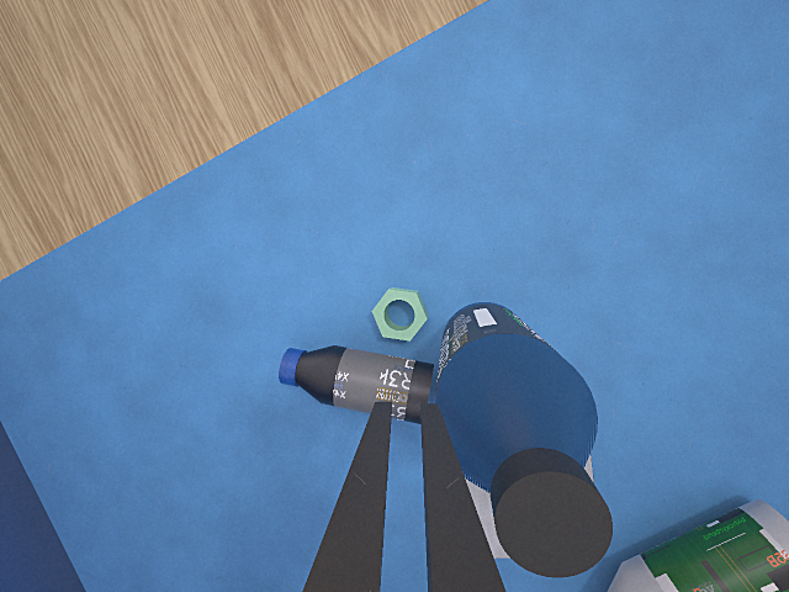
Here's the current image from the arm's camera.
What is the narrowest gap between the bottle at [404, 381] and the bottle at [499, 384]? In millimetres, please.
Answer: Around 8 millimetres
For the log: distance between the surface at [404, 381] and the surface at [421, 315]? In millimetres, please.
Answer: Around 53 millimetres
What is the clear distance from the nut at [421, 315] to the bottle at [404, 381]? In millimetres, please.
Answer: Around 14 millimetres
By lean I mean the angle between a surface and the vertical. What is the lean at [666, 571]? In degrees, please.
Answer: Around 16 deg
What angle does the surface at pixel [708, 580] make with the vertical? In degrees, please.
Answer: Around 41 deg
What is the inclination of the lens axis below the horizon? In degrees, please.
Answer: Around 80 deg
